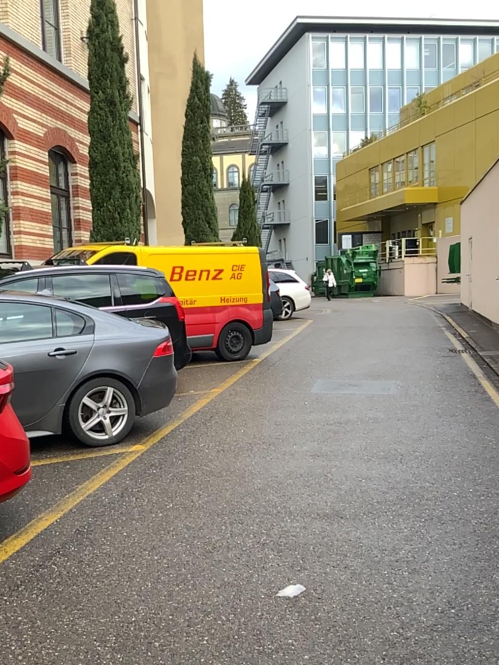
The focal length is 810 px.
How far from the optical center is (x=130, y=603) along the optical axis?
3.71 metres

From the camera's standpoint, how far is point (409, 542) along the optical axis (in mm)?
4489

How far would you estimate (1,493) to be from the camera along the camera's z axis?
4.52 m

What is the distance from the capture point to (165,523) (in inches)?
187

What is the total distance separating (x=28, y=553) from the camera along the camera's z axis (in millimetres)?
4336

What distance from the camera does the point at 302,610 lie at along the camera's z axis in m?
3.67

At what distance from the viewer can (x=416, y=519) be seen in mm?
4822

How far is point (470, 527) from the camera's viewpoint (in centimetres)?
469
